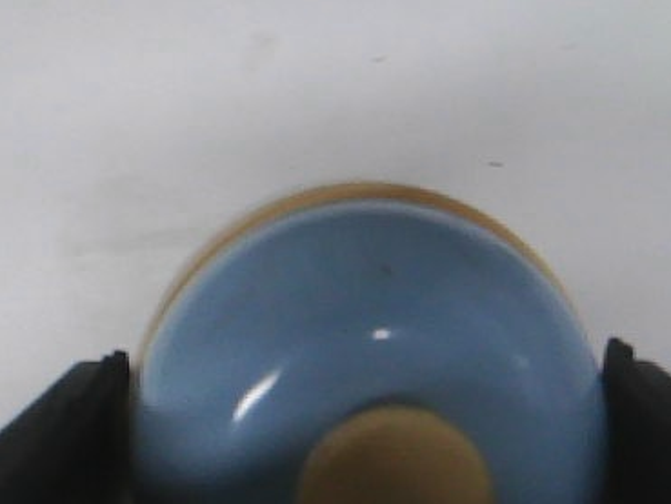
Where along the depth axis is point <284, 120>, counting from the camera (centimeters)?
~21.8 cm.
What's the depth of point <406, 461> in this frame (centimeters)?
~9.0 cm.
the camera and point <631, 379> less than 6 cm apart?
No.
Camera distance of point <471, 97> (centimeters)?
~22.0 cm.
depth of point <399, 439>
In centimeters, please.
~8.9 cm.
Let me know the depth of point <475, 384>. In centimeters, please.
~9.2 cm.
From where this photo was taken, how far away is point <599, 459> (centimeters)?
~10.1 cm.
